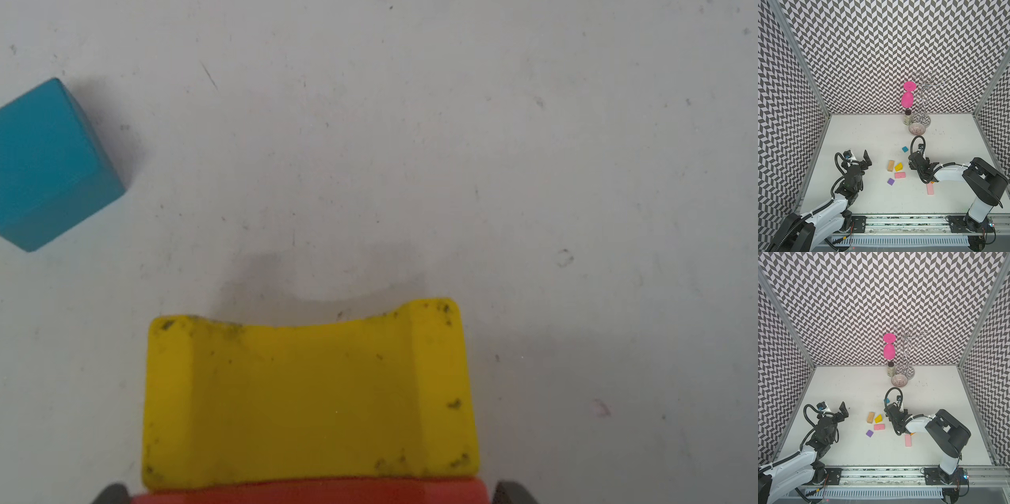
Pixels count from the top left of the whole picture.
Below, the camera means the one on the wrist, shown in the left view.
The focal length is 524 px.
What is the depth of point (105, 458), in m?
0.119
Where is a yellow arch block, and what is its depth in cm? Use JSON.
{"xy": [309, 400], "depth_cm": 9.9}
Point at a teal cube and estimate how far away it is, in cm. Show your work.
Pixel: (41, 165)
Edge pixels: (3, 107), (72, 226)
Size in the image = sqrt((72 - 3)^2 + (226 - 107)^2) = 138 px
Actual size ≈ 3.4 cm
Distance = focal length * actual size / size in the image = 524 * 3.4 / 138 = 12.9 cm
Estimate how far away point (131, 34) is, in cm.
15.9
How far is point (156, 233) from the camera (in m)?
0.137
